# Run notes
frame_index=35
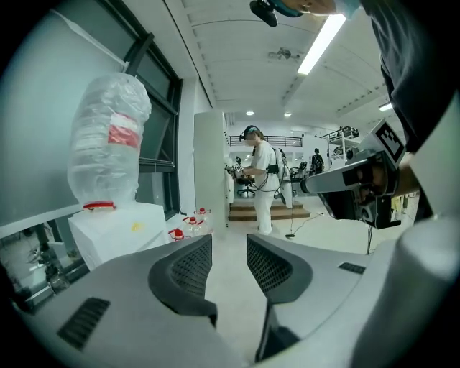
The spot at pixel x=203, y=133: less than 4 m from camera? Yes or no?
yes
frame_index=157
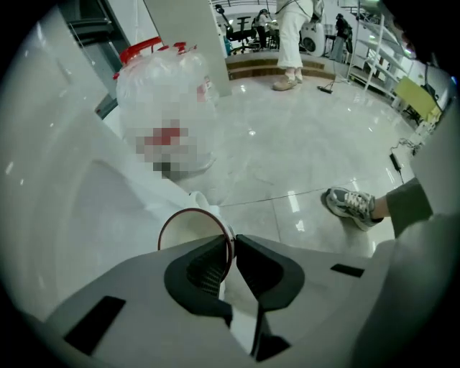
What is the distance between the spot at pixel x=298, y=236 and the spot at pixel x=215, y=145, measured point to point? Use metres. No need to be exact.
0.6 m
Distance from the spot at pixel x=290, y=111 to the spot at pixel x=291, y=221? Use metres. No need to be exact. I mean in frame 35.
3.3 m
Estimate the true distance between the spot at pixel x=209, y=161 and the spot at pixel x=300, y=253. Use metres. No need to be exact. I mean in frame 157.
0.5 m
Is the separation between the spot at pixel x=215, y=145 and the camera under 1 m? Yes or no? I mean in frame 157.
yes
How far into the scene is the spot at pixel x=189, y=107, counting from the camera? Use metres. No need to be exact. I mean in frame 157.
0.3 m
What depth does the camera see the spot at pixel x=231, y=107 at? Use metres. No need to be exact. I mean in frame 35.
2.8 m
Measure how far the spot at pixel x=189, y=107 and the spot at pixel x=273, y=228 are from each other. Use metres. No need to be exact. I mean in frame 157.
0.5 m
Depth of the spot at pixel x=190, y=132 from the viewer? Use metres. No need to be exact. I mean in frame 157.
0.4 m
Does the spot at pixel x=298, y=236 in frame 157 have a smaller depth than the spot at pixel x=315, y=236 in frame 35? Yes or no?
yes
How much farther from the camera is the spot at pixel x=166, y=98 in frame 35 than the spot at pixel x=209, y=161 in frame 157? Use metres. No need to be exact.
0.9 m
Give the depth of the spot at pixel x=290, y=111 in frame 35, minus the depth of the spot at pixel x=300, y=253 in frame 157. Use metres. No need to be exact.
2.9 m
